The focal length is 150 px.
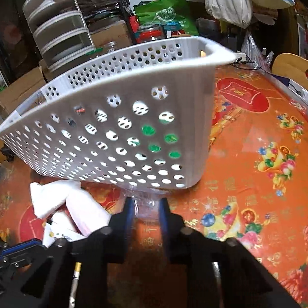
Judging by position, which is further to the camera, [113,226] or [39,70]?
[39,70]

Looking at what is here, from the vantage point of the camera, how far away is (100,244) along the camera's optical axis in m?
0.064

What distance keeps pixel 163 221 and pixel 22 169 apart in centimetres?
36.5

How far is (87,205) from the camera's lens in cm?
12.9

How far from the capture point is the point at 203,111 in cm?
7.5

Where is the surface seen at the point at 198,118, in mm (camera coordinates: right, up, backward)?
(24, 19, -77)

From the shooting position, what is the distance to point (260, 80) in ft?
1.013

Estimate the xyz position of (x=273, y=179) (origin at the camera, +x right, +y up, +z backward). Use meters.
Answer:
(0.138, -0.027, -0.131)

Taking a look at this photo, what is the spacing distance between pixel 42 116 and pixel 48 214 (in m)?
0.127

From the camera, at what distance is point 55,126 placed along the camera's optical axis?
87 mm

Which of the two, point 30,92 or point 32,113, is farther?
point 30,92

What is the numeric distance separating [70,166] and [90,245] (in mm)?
95

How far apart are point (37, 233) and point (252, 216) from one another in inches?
10.59

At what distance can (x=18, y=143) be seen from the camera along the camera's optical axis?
0.118m

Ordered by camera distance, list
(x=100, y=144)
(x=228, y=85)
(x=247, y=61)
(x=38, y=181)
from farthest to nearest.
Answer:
1. (x=247, y=61)
2. (x=228, y=85)
3. (x=38, y=181)
4. (x=100, y=144)

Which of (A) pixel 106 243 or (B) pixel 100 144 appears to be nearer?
(A) pixel 106 243

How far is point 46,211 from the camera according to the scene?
13.7cm

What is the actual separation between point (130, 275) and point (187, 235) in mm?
79

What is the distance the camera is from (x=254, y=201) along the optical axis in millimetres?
123

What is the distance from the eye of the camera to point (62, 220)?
126mm

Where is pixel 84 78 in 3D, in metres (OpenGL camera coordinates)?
(-0.141, 0.159, -0.258)

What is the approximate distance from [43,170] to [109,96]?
18.0cm

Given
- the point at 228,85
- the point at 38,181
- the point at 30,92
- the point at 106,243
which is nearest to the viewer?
the point at 106,243
